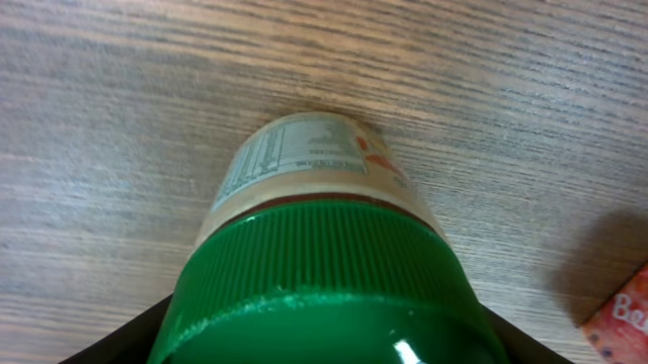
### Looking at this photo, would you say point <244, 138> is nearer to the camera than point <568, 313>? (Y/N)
Y

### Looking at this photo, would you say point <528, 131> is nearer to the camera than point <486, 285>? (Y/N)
Y

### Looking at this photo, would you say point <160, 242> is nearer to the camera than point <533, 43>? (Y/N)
N

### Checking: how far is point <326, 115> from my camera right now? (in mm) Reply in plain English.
Looks like 111 mm.

